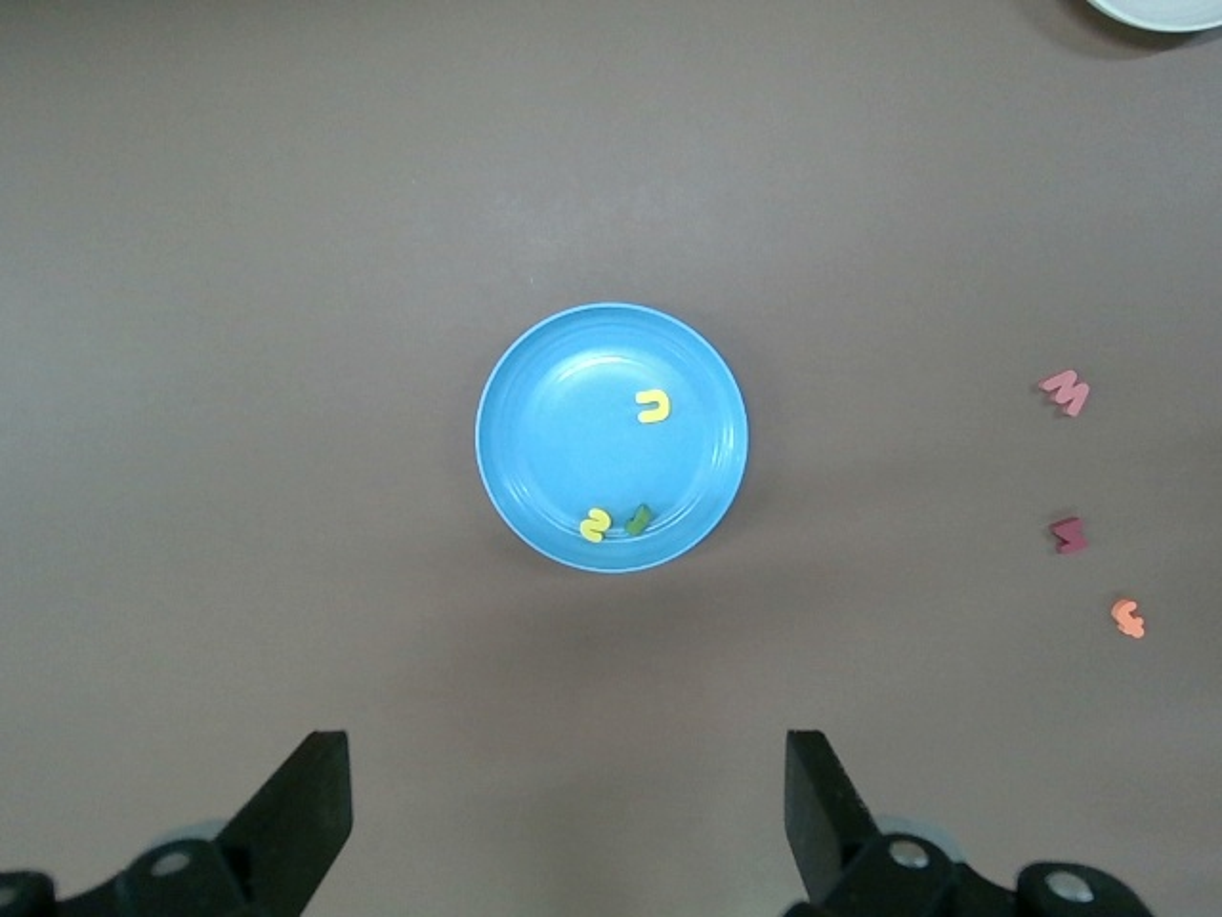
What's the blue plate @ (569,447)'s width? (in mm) My estimate is 197 mm.
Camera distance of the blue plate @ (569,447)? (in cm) Maybe 55.8 cm.
